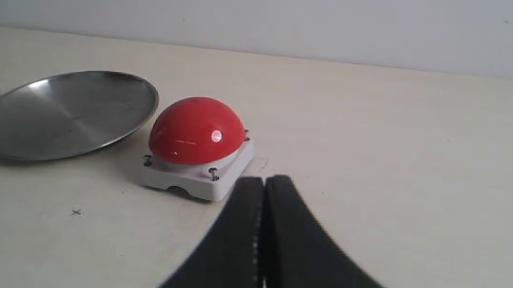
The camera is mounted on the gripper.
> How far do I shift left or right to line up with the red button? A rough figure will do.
Left 5 cm
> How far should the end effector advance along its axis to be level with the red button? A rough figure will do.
27 cm
